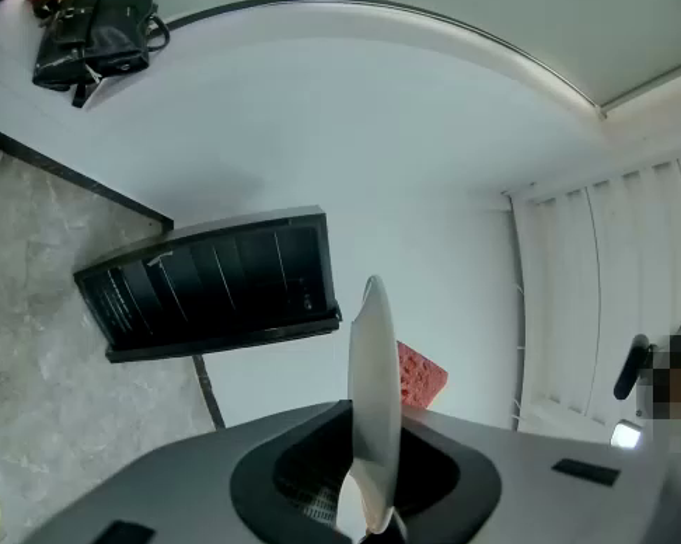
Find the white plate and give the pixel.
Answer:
(373, 370)

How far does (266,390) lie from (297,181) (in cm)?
136.4

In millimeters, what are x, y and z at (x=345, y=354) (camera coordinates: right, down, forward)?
(29, 563, 1382)

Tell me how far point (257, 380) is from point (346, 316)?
772 millimetres

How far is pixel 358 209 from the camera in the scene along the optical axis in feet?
4.692

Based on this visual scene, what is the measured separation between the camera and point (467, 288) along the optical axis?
1.544m

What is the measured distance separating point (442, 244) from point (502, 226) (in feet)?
2.422

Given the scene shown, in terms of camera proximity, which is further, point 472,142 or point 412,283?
point 412,283

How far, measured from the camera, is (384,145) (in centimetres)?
94.9

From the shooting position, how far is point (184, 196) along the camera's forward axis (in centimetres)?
103.0

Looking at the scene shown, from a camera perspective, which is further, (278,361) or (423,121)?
(278,361)

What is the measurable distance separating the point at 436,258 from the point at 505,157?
84.5 centimetres

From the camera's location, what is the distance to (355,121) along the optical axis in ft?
2.539

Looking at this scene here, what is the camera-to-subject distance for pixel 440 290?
1.507 metres

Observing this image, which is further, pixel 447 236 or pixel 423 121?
pixel 447 236

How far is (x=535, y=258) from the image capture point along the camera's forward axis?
1.517 m

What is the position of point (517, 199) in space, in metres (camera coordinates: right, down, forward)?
(1.622, -0.715, 1.553)

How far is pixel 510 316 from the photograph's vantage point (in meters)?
1.604
